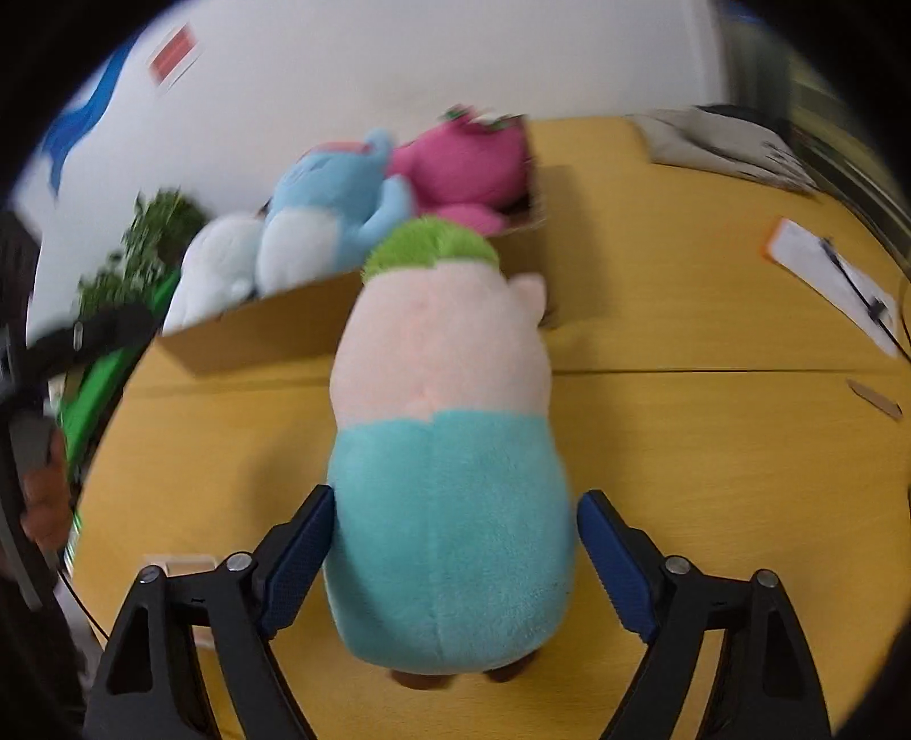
A shout from the camera bounces off each object. Which of the pig toy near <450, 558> or the pink plush near <466, 168> sends its echo back slower?
The pink plush
If the blue plush near <333, 206> were perfectly sharp in this shot, would any blur on the pig toy come from it being in front of the focus or behind the focus?
In front of the focus
If every pixel's x were replaced by width minus x, which side would the grey cloth bag near <697, 140> land on, left or right?
Left
